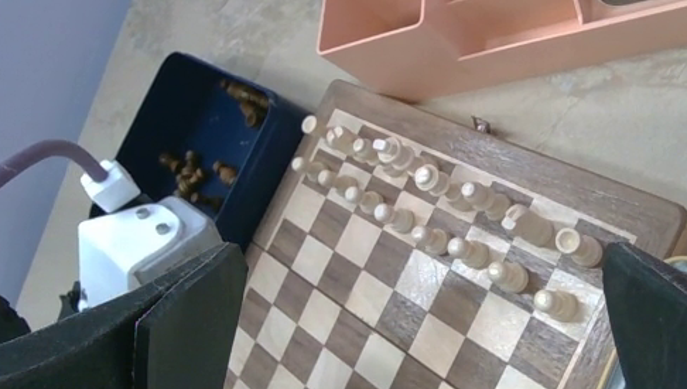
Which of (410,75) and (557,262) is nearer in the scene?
(557,262)

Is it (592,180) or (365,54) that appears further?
(365,54)

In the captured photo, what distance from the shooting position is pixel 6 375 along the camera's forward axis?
76 millimetres

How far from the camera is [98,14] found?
81.7 cm

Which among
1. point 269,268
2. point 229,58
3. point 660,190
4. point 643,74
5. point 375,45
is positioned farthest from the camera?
point 229,58

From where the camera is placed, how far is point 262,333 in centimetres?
45.9

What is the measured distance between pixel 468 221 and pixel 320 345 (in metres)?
0.134

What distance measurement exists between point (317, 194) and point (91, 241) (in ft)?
0.629

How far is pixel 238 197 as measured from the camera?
47.7 centimetres

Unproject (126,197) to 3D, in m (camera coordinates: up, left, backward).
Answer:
(-0.001, 0.103, -0.312)

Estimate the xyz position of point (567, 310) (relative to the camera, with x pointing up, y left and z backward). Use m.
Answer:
(-0.061, -0.118, -0.312)

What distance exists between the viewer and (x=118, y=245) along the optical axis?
29.1 cm

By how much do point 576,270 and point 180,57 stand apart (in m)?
0.424

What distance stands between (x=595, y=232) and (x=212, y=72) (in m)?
0.423

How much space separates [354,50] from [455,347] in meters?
0.195

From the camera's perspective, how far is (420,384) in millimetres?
361

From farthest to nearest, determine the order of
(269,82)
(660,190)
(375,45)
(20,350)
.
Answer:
1. (269,82)
2. (375,45)
3. (660,190)
4. (20,350)

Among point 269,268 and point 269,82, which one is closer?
point 269,268

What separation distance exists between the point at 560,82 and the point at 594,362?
0.179 metres

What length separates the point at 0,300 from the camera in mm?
231

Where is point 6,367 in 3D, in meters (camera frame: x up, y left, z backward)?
(-0.021, 0.041, -0.081)

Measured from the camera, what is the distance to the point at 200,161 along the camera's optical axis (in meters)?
0.609

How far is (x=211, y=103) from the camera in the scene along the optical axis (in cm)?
62.5
